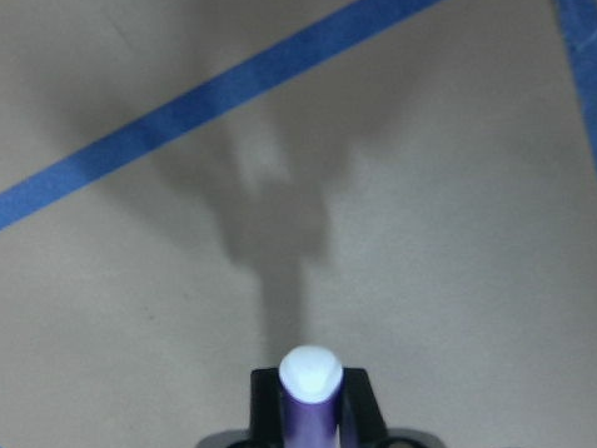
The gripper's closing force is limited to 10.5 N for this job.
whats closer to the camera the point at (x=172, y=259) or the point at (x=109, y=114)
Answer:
The point at (x=109, y=114).
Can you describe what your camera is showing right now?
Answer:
A dark gripper holds a purple object with a white rounded end over a plain greyish surface marked with blue tape-like strips, with a soft shadow cast across it.
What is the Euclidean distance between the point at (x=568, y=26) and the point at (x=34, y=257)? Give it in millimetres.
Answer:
About 172 mm.
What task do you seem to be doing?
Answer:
Holding a marker-like object above a surface
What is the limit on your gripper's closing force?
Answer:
The closing force is limited to 10.5 N.
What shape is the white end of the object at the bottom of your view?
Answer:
Rounded, like a dome
